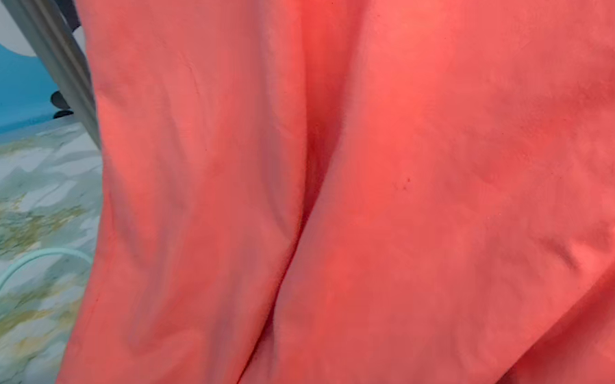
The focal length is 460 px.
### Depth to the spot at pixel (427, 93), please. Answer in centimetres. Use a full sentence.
The spot at pixel (427, 93) has a depth from the camera of 14.7 cm.

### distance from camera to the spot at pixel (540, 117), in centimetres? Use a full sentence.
Looking through the camera, the spot at pixel (540, 117) is about 13.1 cm away.

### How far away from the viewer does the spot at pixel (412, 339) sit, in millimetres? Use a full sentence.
The depth of the spot at pixel (412, 339) is 159 mm.

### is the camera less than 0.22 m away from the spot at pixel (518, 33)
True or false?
true

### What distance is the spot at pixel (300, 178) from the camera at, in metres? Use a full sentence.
In this image, the depth of the spot at pixel (300, 178) is roughly 0.171 m.

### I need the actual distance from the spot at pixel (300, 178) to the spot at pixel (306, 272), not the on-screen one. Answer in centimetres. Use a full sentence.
The spot at pixel (300, 178) and the spot at pixel (306, 272) sit about 3.2 cm from each other.

